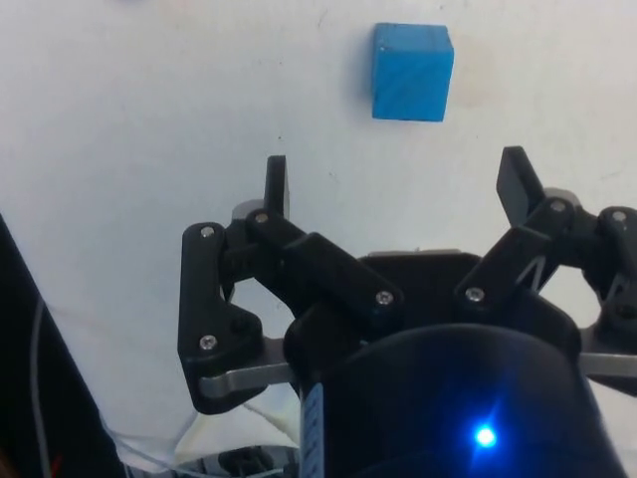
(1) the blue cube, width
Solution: 0.05m.
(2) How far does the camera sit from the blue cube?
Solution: 0.39m.
